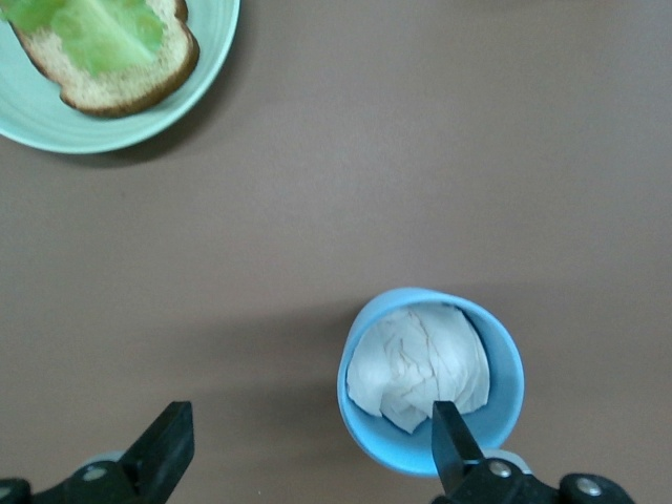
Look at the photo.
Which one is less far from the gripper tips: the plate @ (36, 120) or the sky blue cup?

the sky blue cup

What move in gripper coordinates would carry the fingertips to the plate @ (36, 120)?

left by 18.4 cm; up by 14.1 cm; forward by 10.6 cm

